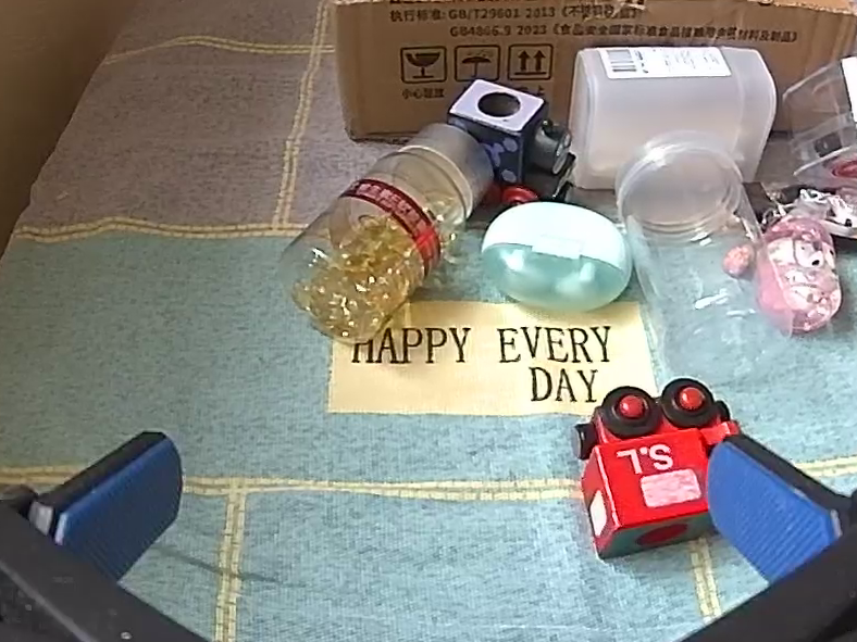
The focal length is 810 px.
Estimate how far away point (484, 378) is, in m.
0.294
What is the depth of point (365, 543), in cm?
24.6
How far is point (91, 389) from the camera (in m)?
0.287
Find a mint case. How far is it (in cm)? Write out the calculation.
Location: (558, 260)
Edge pixels: (481, 249), (632, 268)
Size in the image = √((632 − 481)² + (268 − 249)²) = 152 px
Actual size ≈ 5.9 cm
Distance from the camera = focal length × actual size / size in the image = 810 × 5.9 / 152 = 31.4 cm
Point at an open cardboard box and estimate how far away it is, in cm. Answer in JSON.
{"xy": [596, 29], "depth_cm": 34.7}
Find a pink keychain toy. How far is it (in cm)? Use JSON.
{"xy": [803, 274], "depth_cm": 29.5}
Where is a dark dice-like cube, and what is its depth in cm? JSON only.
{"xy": [496, 118], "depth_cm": 32.7}
